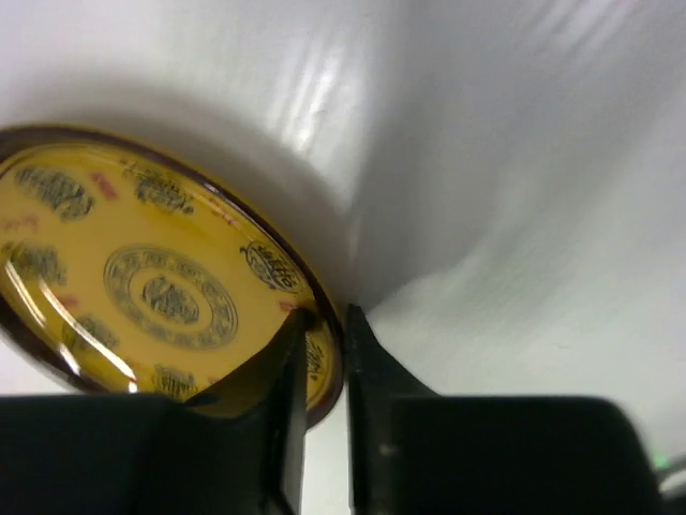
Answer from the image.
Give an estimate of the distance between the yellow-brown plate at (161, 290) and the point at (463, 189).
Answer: roughly 10.9cm
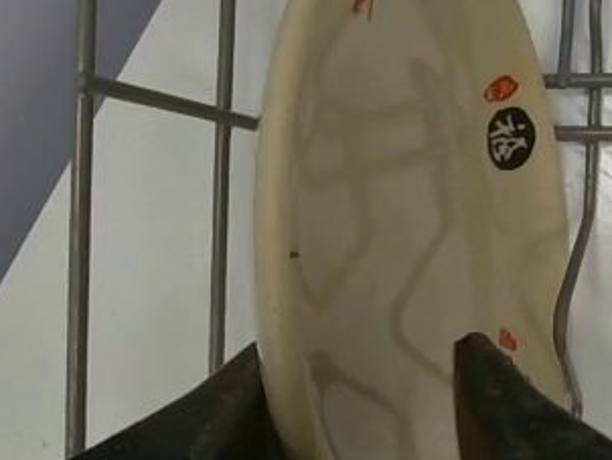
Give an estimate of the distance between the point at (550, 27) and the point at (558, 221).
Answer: roughly 5.7cm
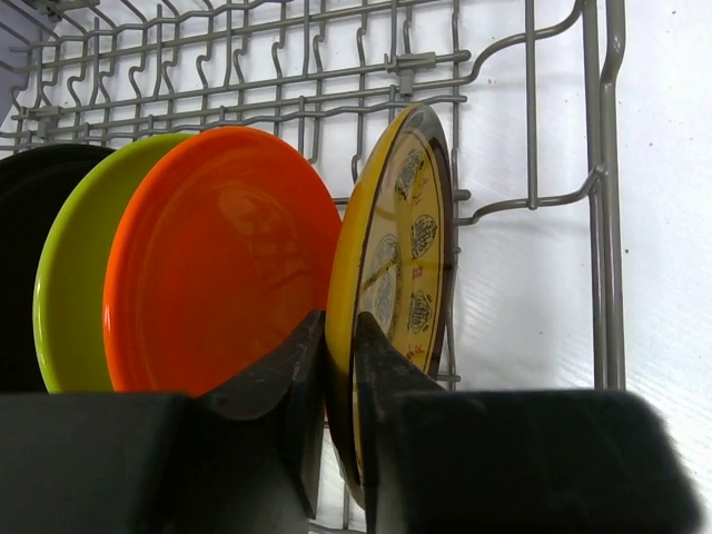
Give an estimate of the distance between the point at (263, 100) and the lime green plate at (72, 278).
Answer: roughly 19.6cm
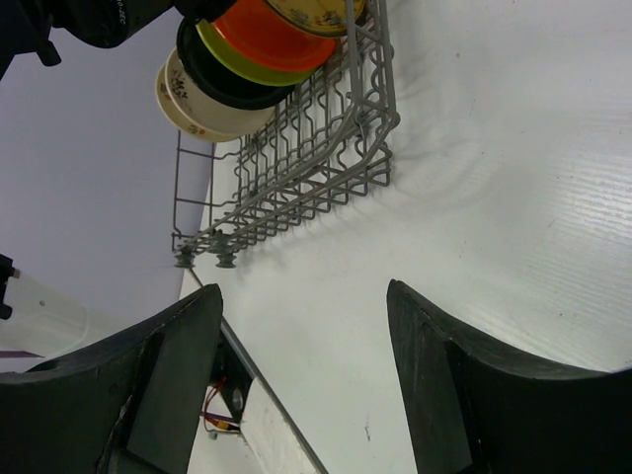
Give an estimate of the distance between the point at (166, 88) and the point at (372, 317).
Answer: roughly 37.8cm
